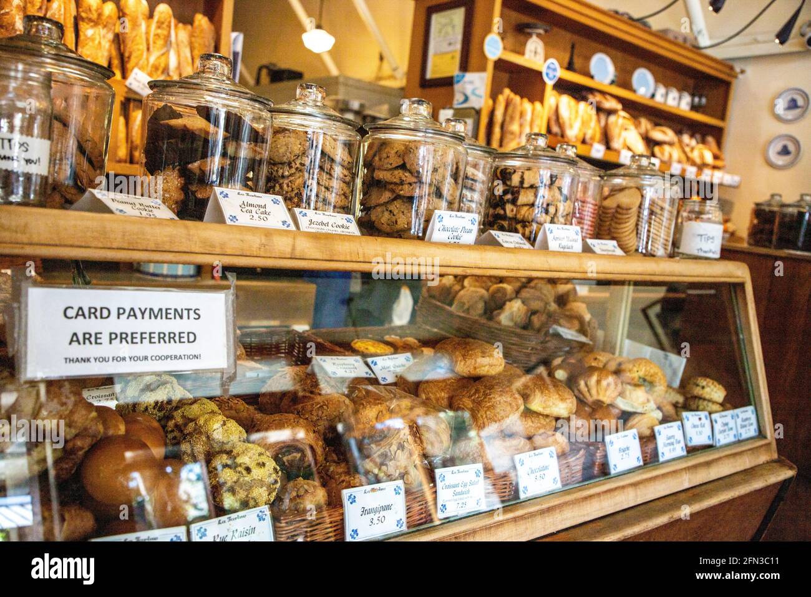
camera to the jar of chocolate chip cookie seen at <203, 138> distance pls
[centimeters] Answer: Maybe 119 cm.
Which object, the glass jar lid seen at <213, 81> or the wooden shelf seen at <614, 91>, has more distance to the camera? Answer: the wooden shelf
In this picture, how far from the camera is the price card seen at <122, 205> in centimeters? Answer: Around 108 cm.
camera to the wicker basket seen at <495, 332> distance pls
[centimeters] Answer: It's 184 cm away.
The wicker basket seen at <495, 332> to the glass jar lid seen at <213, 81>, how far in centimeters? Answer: 90 cm
